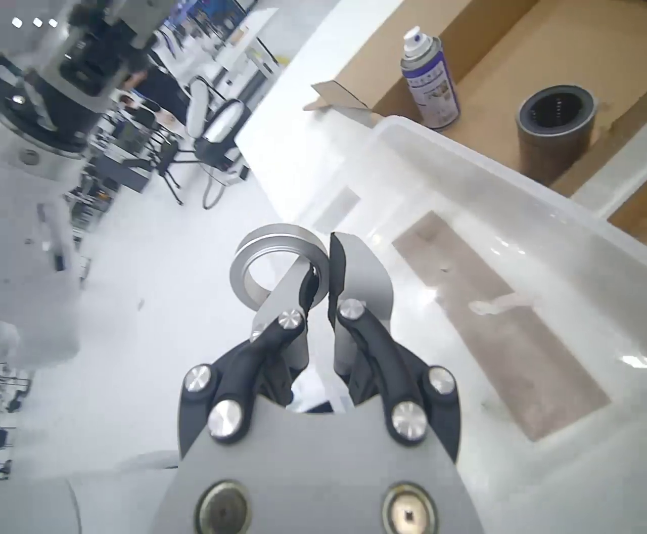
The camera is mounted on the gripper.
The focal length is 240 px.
Scanning sideways across the image, starting from which edge, right or left, would the brownish strip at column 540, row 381 turn up later?
A) right B) left
Answer: B
Which side edge, left or right, could the brownish strip reach only after the longer sideways trip?
A) right B) left
Answer: B
